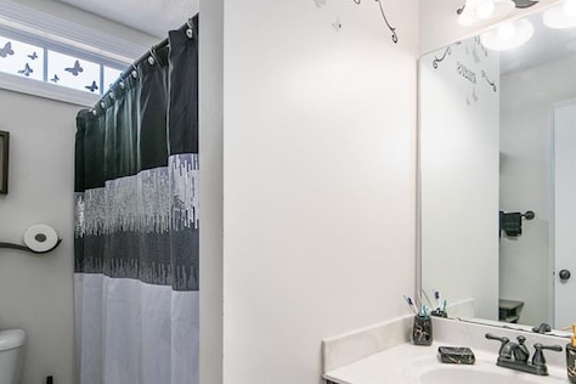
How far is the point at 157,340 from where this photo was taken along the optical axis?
4.49 ft

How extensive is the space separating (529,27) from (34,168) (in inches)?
95.2

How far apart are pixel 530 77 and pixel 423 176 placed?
0.51 meters

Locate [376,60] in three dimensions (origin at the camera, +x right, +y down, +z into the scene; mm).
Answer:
(320, -472, 1347)

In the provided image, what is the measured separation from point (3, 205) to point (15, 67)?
2.41 feet

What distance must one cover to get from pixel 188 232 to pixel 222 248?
13.1 inches

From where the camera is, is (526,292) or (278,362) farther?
(526,292)

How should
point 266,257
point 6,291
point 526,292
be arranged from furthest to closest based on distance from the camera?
point 6,291
point 526,292
point 266,257

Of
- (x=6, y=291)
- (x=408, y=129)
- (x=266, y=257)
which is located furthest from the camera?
(x=6, y=291)

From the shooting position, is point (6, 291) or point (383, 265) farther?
point (6, 291)

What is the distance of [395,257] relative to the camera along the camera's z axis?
4.55 feet

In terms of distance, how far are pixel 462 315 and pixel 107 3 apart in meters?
2.41

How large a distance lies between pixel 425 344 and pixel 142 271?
3.63ft

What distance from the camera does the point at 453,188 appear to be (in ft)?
4.84

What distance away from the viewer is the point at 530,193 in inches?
50.0

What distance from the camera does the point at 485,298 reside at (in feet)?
4.37

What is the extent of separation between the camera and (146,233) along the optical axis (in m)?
1.50

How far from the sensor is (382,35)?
1.37m

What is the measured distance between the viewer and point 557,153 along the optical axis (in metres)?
1.21

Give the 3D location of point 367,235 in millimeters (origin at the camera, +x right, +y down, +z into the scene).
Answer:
(277, 149, 1276)

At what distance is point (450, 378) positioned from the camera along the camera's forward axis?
3.68 ft

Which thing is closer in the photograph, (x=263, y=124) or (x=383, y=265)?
(x=263, y=124)

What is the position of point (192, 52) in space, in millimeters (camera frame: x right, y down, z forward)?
(-291, -432, 1230)
